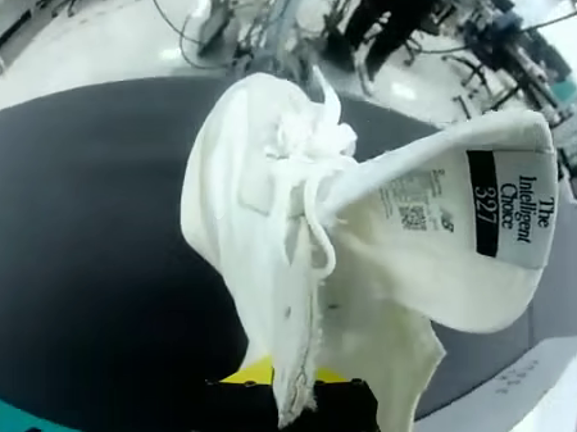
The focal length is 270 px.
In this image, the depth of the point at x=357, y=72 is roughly 105.4cm.
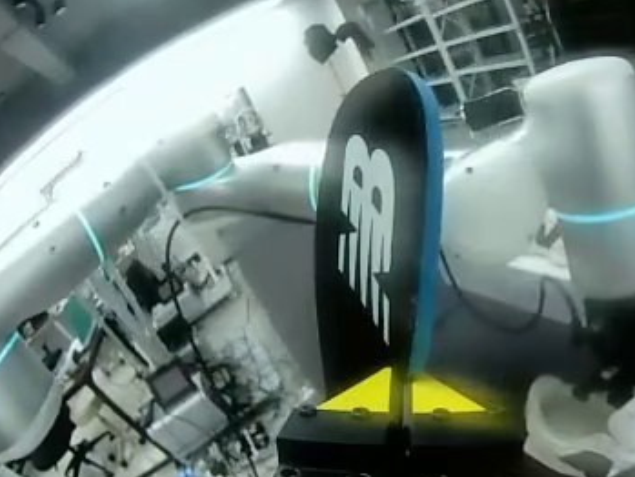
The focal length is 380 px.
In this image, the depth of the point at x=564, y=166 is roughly 23.0cm.
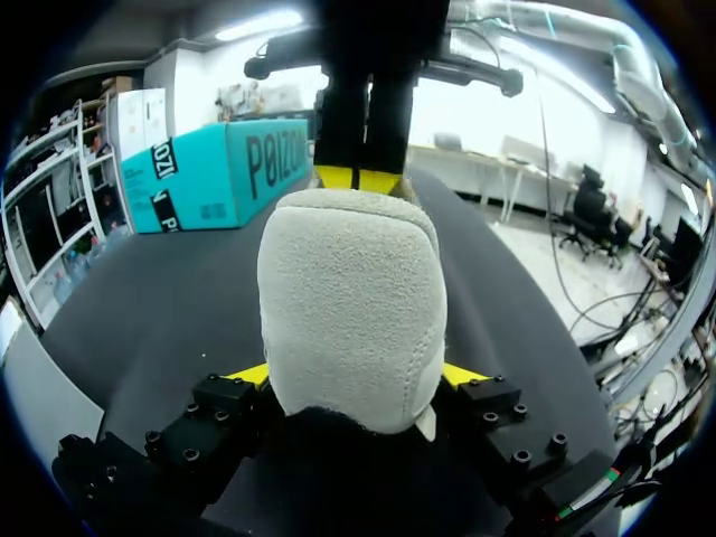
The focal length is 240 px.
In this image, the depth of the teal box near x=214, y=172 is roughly 25.8cm.
